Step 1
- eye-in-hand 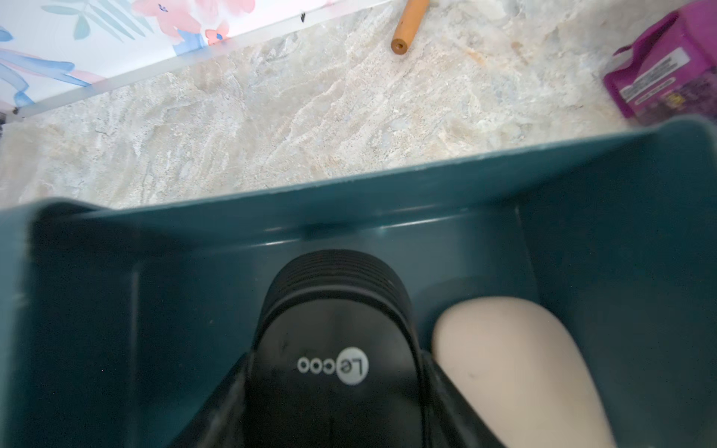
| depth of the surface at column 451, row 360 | 0.10 meters |
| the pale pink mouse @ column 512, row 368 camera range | 0.10 meters |
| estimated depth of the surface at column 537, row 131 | 0.26 meters |
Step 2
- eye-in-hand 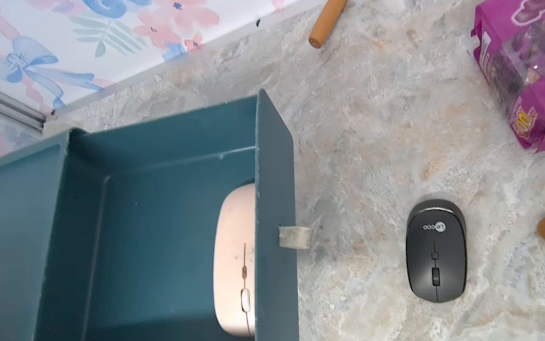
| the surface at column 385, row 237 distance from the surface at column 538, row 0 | 0.27 meters |
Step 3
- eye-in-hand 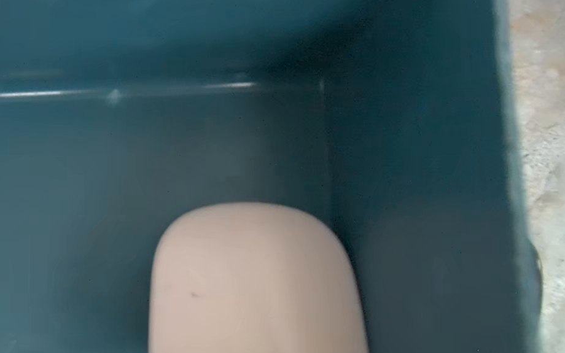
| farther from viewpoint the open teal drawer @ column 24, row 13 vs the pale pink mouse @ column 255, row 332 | the pale pink mouse |
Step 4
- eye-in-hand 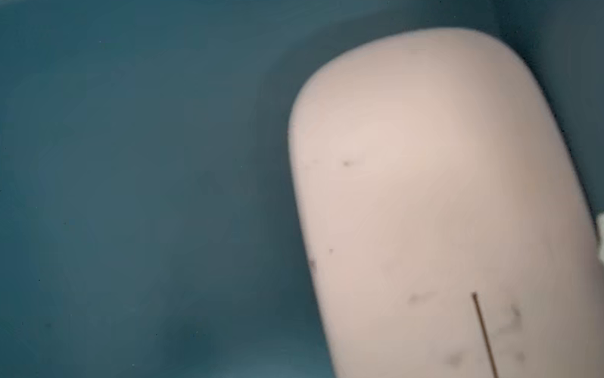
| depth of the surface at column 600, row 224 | 0.10 meters |
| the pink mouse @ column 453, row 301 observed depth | 0.10 meters |
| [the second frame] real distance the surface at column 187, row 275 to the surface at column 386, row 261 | 0.21 meters |
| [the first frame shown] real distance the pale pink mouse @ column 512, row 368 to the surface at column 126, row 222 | 0.15 meters |
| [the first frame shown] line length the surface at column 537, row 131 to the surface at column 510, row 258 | 0.21 meters |
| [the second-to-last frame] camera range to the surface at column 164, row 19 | 0.10 meters |
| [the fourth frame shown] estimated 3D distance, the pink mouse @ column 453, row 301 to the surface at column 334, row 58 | 0.06 meters |
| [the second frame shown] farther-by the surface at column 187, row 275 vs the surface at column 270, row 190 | 0.06 meters |
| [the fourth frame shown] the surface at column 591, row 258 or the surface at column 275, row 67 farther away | the surface at column 275, row 67 |
